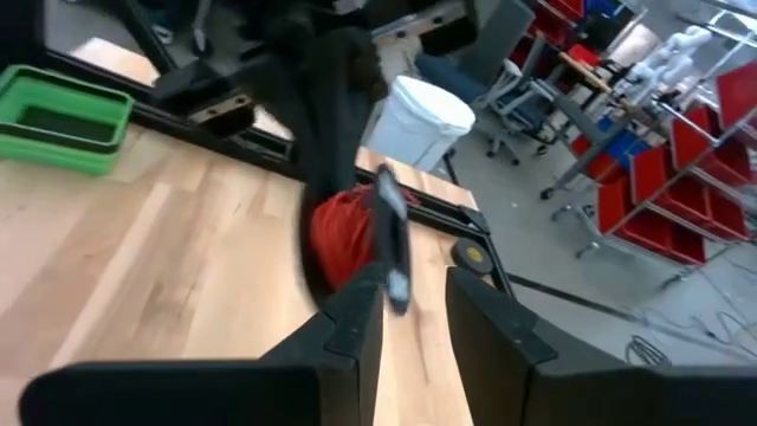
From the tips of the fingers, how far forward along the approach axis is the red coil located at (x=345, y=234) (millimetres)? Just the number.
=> 54
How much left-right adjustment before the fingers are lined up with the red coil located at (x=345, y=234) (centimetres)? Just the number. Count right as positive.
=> -2.5
